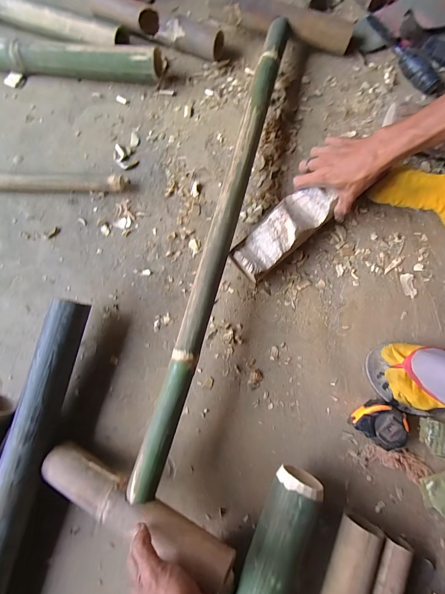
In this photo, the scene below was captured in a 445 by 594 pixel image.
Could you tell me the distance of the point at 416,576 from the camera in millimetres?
434

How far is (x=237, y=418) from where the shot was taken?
48.0 cm

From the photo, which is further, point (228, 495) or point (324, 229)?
point (324, 229)

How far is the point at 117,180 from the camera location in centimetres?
51.5

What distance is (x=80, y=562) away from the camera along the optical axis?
448 millimetres

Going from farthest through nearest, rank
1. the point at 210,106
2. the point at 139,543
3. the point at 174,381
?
1. the point at 210,106
2. the point at 174,381
3. the point at 139,543

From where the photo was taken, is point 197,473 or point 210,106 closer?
point 197,473

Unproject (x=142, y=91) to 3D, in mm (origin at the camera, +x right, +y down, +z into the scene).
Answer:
(-158, -405, 575)

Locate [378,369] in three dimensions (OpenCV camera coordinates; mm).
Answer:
(241, 111, 471)

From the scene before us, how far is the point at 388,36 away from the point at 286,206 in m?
0.415

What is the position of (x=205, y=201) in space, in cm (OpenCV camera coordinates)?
(-3.1, -17.5, 53.8)

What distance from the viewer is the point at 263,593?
1.227ft

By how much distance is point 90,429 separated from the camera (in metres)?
0.476

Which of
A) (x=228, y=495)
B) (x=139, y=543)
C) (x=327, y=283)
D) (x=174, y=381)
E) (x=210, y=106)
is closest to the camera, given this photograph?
(x=139, y=543)

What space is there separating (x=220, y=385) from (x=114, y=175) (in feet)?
1.306

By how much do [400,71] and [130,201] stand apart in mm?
561

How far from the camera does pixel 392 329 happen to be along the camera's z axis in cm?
48.9

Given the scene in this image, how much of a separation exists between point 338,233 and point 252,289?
7.05 inches

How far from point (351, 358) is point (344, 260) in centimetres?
16.3

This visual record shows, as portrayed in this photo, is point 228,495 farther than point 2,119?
No

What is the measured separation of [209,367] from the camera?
1.620ft

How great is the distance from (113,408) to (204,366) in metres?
0.156

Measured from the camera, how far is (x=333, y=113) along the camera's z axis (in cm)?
54.7
